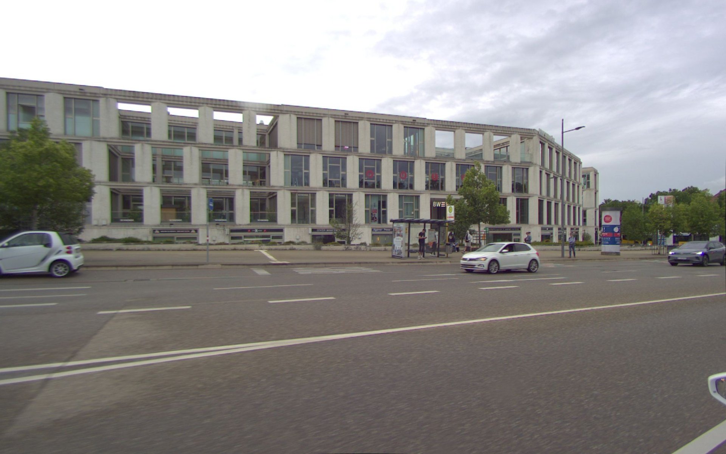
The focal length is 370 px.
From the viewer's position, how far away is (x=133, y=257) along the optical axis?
17.9 metres

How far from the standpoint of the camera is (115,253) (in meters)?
19.6

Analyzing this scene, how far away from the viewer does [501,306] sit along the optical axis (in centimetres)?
757

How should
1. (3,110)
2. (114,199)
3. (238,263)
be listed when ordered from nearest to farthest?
(238,263)
(3,110)
(114,199)

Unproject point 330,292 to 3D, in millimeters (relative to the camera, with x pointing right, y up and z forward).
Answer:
(-892, -1526, 9420)

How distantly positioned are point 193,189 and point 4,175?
75.4 feet

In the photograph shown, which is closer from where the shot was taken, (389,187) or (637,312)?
(637,312)

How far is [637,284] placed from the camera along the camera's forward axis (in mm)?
11251

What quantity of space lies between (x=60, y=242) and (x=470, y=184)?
74.1 ft

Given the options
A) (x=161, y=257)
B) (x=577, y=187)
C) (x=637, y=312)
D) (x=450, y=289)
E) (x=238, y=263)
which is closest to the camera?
(x=637, y=312)

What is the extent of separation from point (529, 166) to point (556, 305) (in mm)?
47445

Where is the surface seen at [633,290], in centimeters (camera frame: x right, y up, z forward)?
(710, -155, 986)

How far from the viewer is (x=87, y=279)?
486 inches

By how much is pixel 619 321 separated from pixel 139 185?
39.8m

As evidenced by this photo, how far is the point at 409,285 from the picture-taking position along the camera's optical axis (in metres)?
11.3

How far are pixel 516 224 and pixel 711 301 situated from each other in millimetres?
43106

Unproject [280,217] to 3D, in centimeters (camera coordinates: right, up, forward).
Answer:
(-917, 125, 3999)

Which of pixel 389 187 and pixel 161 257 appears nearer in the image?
pixel 161 257

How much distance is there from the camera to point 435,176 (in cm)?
4623

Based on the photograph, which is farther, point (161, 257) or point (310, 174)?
point (310, 174)

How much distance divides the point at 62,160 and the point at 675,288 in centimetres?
2256

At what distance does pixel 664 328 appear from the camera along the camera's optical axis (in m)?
5.91

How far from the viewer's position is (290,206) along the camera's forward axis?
133 feet
